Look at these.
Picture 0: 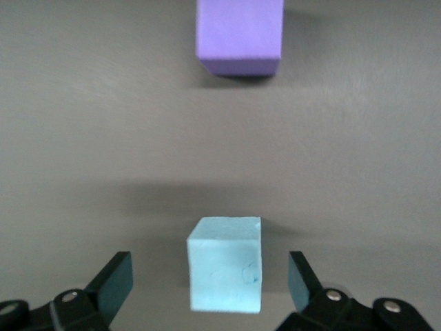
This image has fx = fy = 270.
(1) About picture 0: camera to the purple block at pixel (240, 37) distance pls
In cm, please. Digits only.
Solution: 18.9
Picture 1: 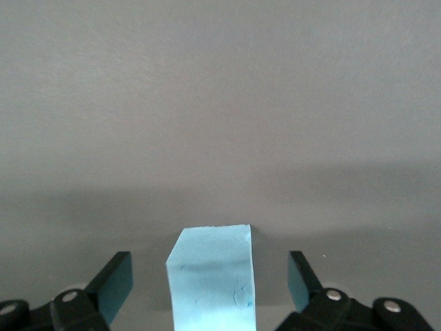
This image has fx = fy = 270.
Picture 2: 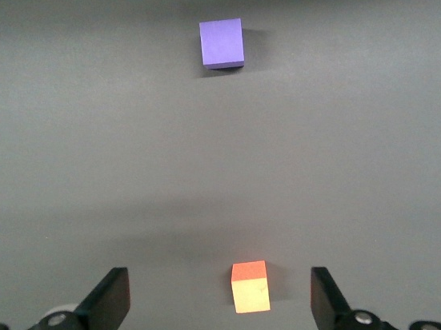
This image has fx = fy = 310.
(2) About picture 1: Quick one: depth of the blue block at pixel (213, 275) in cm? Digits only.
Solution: 17.0
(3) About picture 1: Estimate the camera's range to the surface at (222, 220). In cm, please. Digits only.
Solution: 22.5
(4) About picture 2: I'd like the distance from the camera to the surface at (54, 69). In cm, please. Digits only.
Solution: 53.6
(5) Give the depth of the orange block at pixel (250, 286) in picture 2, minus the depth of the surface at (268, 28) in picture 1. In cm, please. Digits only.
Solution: 33.0
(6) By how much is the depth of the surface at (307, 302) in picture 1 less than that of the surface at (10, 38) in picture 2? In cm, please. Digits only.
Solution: 42.1
